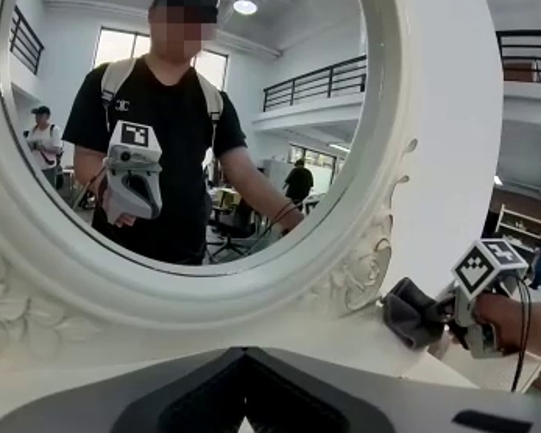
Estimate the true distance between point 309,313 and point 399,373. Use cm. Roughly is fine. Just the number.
20
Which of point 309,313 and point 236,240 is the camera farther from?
point 236,240
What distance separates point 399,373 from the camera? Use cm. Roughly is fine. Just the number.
33
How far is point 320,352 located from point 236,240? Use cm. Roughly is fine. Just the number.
289
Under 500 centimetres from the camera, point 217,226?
Yes.
